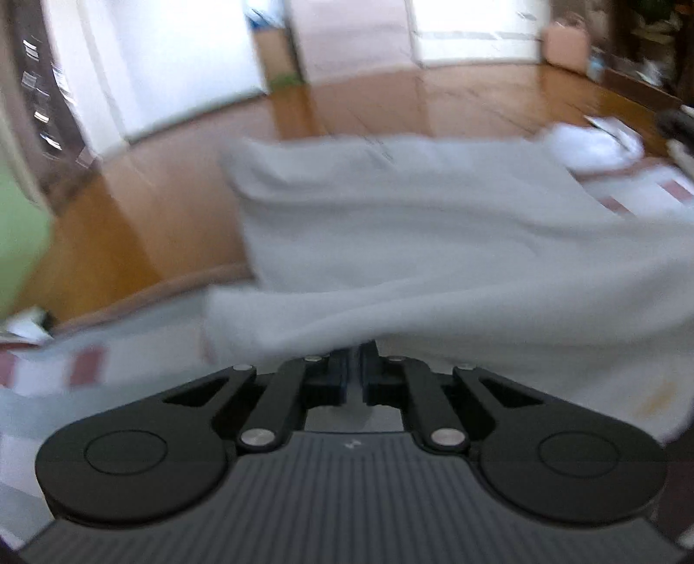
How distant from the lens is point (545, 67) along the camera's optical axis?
1.043 m

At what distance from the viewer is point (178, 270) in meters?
0.431

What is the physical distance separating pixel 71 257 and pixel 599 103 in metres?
1.521

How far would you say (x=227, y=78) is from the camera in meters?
1.011

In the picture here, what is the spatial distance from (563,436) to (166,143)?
4.084 ft

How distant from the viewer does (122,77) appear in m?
0.913

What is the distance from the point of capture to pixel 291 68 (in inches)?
40.93

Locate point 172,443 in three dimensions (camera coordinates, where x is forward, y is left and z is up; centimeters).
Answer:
(5.8, 3.9, -3.5)

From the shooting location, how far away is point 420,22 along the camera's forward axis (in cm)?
94.3

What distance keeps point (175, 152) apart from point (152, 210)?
0.355 metres

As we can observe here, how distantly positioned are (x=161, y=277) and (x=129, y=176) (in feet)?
2.133

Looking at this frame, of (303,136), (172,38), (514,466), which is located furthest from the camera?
(172,38)

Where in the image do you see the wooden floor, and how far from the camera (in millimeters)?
(391, 104), 753 millimeters

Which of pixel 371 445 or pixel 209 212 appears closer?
pixel 371 445

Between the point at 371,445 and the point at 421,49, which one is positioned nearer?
the point at 371,445

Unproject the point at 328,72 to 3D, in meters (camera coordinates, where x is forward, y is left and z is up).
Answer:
(1.026, 0.084, 0.758)

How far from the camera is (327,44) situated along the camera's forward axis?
0.947m

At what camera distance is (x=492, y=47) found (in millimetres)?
1047

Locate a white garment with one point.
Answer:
(434, 243)
